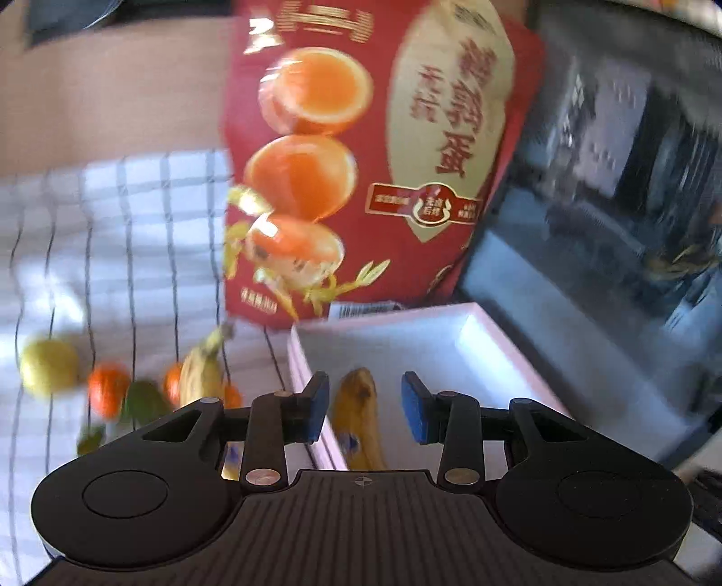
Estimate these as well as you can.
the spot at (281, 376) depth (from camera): 11.3in
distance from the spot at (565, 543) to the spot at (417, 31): 11.5in
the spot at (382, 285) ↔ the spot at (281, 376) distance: 4.9in
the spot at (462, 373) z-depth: 12.8in
